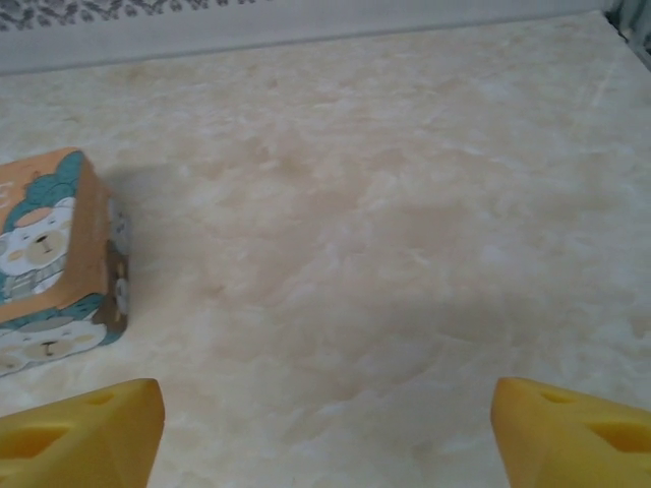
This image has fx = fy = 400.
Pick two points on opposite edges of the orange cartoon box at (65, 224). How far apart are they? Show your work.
True size: about 14.5 cm
Endpoints: (65, 148), (65, 356)
Size in pixels = 356 - 148 = 208 px
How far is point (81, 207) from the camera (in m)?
0.256
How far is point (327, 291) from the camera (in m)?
0.275
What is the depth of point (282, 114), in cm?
40.2
